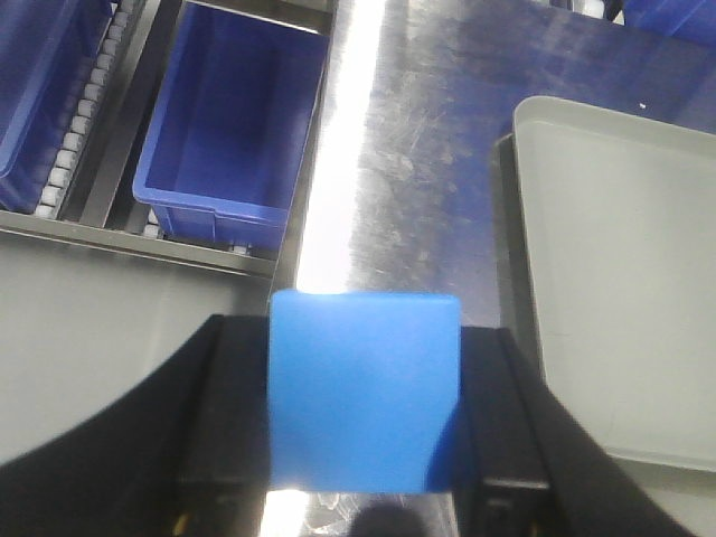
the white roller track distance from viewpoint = 0.956 metres
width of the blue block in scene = 0.034 metres
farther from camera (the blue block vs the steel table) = The steel table
